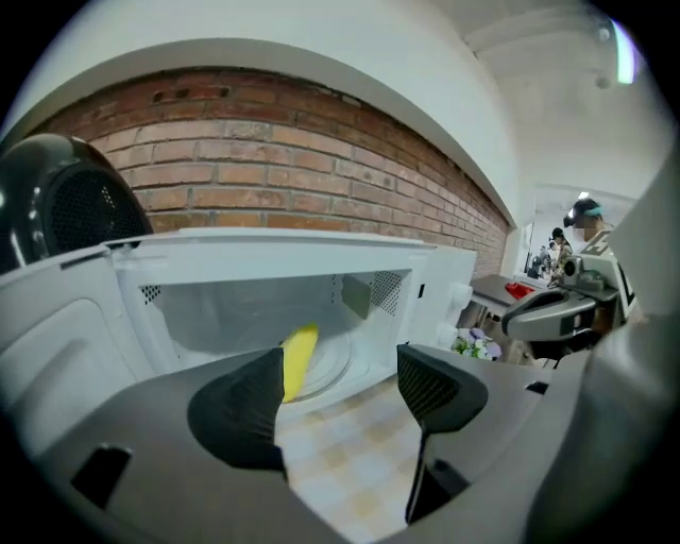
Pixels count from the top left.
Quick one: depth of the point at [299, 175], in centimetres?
The z-distance from the camera to the point at [299, 175] is 37.3 centimetres.
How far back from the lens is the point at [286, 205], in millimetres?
The range from the camera to the point at [286, 205] is 380 millimetres.
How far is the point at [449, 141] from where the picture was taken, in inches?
Measured from the camera, the point at [449, 141] is 17.8 inches away.
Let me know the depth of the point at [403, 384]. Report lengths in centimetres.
The point at [403, 384] is at a depth of 7.7 centimetres.
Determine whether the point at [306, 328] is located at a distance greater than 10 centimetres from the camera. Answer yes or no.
Yes.
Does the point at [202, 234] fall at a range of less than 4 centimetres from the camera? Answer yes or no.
No.
